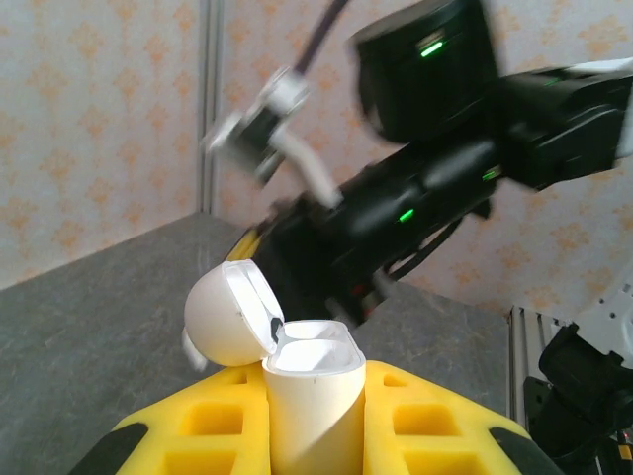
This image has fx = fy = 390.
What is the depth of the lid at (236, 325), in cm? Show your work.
Real size ≈ 2.0 cm
Edge pixels: (210, 273), (254, 361)
Apparent size = √((254 − 210)² + (361 − 273)²) = 98 px
Depth = focal length × real size / apparent size = 390 × 2.0 / 98 = 8.0 cm
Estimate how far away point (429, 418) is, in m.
0.07
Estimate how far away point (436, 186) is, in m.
0.22
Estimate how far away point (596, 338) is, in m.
0.39
